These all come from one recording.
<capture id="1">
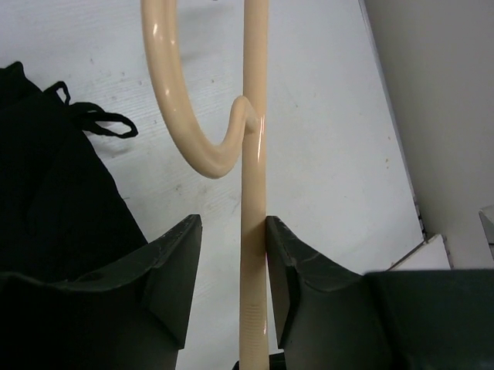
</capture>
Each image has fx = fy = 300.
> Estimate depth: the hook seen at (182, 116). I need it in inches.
3.0 inches
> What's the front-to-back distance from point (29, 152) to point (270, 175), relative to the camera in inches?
6.3 inches
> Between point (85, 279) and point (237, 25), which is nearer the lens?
Point (85, 279)
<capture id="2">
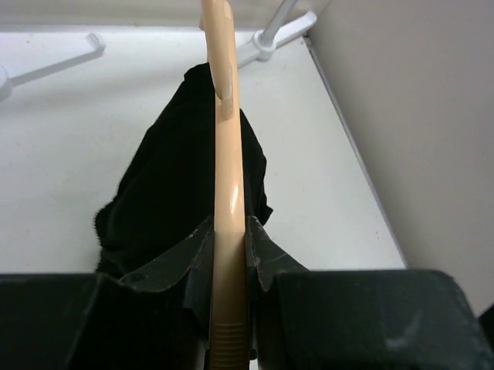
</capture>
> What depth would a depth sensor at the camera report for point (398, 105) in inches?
24.8 inches
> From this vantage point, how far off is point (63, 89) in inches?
19.1 inches
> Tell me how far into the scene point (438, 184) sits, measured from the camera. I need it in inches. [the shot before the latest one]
21.0 inches
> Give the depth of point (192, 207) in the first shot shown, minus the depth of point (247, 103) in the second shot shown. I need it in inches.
-10.4 inches
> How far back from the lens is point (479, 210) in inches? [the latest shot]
21.6 inches
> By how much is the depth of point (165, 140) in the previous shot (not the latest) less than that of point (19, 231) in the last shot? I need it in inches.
2.7 inches
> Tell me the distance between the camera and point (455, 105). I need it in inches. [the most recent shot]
21.2 inches
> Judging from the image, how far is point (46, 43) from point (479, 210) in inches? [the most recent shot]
31.8 inches
